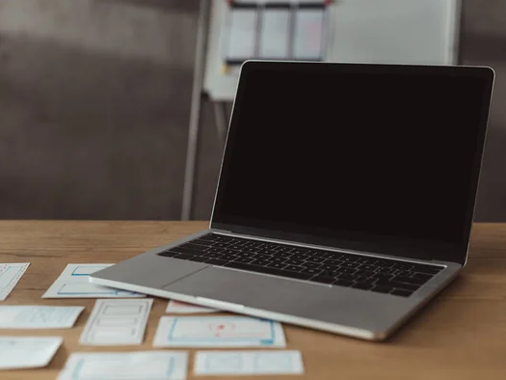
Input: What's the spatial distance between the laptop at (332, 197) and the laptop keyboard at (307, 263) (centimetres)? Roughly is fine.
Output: 13 centimetres.
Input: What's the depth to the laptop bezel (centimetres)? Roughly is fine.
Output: 107 centimetres.
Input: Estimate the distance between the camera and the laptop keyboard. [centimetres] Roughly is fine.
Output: 102 centimetres.
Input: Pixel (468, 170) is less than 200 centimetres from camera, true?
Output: Yes.
